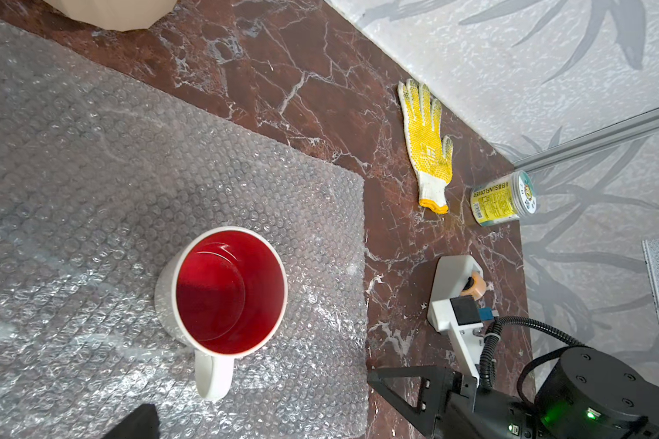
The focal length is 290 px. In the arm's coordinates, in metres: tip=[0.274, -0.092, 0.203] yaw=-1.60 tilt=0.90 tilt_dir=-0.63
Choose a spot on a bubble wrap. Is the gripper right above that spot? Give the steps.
Bubble wrap: pixel (59, 175)
Going straight down, the gripper lands at: (169, 361)
Offset right in the image ≈ -0.093 m
Offset up in the image ≈ 0.132 m
Image right, in the arm's axes = (cos(yaw), sin(yaw)) = (cos(-1.60), sin(-1.60)) = (-0.029, -1.000)
Image up, in the arm's axes = (-sin(yaw), cos(yaw)) = (1.000, -0.029)
Move = offset right * image right + offset up * image up = -0.093 * (-0.029, -1.000) + 0.132 * (1.000, -0.029) = (0.135, 0.089) m
Target = tip + move = (0.274, -0.092) + (0.135, 0.089) = (0.409, -0.003) m
Length of the move = sqrt(0.135^2 + 0.089^2) = 0.162 m
Lined up (within 0.02 m)? 0.162 >= 0.02, so no
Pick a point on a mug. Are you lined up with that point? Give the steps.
Mug: pixel (221, 286)
Going straight down, the gripper lands at: (169, 361)
Offset right in the image ≈ 0.036 m
Offset up in the image ≈ 0.060 m
Image right, in the arm's axes = (cos(yaw), sin(yaw)) = (cos(-1.60), sin(-1.60)) = (-0.029, -1.000)
Image up, in the arm's axes = (-sin(yaw), cos(yaw)) = (1.000, -0.029)
Move = offset right * image right + offset up * image up = 0.036 * (-0.029, -1.000) + 0.060 * (1.000, -0.029) = (0.059, -0.038) m
Target = tip + move = (0.274, -0.092) + (0.059, -0.038) = (0.333, -0.130) m
Length of the move = sqrt(0.059^2 + (-0.038)^2) = 0.070 m
Lined up (within 0.02 m)? 0.070 >= 0.02, so no
